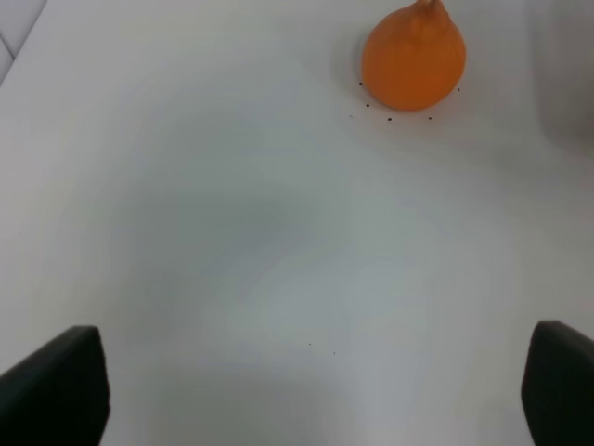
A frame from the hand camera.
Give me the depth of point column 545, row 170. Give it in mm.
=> 437 mm
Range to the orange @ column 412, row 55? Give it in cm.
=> 42.7 cm
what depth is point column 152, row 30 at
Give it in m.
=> 0.547 m
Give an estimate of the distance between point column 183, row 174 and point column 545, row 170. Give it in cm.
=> 28.0 cm
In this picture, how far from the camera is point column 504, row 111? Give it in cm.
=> 47.4 cm
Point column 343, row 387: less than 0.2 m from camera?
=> no
